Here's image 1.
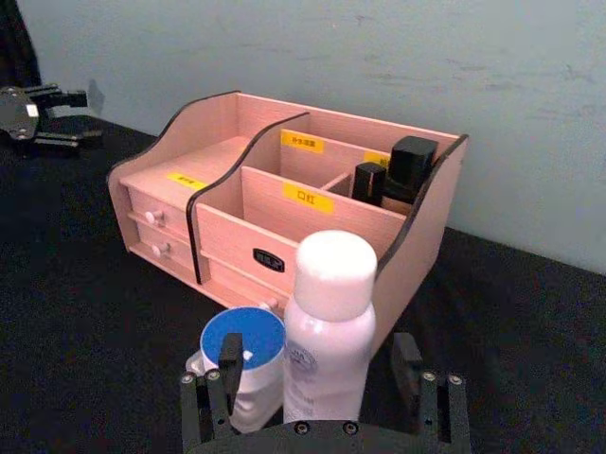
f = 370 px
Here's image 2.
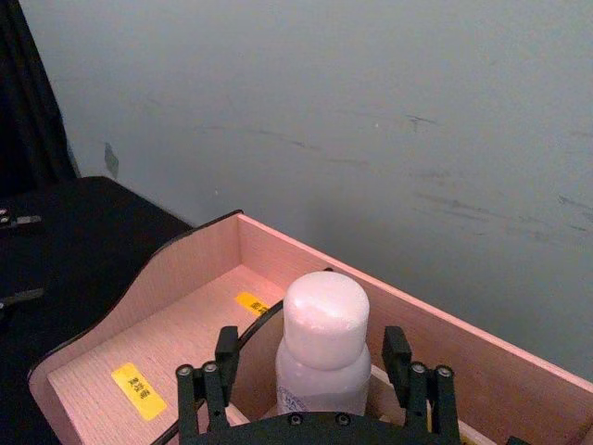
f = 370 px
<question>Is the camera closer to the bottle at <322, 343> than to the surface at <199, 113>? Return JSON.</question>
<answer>{"result": true}</answer>
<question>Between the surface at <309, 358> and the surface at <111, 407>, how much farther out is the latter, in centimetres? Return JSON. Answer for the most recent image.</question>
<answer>{"result_cm": 7.6}</answer>
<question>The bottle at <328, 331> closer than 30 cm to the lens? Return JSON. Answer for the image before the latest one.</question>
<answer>{"result": true}</answer>
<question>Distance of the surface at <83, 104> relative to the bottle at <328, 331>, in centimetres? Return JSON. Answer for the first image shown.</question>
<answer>{"result_cm": 41.2}</answer>
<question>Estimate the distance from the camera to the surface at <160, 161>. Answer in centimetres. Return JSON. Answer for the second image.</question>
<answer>{"result_cm": 58.3}</answer>
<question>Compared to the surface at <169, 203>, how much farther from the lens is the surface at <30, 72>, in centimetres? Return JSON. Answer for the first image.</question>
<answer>{"result_cm": 52.8}</answer>
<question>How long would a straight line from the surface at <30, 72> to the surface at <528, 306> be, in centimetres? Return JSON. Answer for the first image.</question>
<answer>{"result_cm": 107.5}</answer>
